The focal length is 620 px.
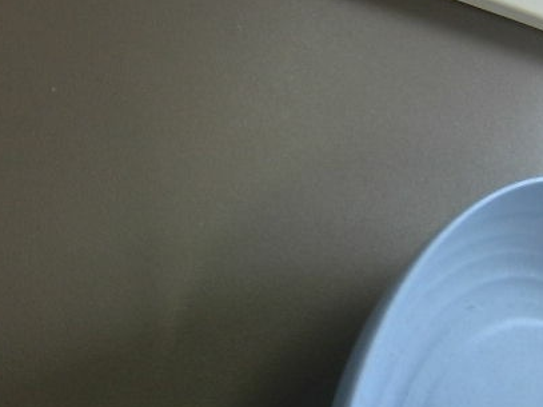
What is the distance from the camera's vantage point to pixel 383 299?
0.18 m

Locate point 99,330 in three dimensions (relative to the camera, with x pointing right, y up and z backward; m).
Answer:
(-0.049, -0.036, -0.175)

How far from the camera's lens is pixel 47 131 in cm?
18.6

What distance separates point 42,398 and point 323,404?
3.31 inches

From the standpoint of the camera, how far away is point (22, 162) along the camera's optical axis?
0.18 metres

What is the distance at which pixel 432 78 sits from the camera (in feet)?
0.82

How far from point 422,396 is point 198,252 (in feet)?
0.27

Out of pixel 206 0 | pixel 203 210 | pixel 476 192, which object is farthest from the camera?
pixel 476 192

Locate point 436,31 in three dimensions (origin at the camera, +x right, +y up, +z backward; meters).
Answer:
(0.068, 0.071, -0.258)

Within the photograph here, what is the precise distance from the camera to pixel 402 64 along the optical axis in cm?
24.6

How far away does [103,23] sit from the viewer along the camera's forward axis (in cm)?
20.2

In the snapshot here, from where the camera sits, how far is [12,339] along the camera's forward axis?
16.6cm

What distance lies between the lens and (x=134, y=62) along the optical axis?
0.665 ft

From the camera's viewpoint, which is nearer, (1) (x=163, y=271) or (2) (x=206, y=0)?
(1) (x=163, y=271)

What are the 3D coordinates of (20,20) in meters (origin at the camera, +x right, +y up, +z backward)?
(-0.076, 0.055, -0.192)

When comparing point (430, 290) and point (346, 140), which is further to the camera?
point (346, 140)

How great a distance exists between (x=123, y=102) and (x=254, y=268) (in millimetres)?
67

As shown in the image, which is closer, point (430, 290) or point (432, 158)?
point (430, 290)

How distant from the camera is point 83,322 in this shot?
17.4cm

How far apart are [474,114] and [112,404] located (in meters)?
0.18

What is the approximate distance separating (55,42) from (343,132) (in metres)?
0.10

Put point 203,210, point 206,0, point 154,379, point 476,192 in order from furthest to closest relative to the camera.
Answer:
point 476,192, point 206,0, point 203,210, point 154,379

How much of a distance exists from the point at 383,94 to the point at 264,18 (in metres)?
0.05
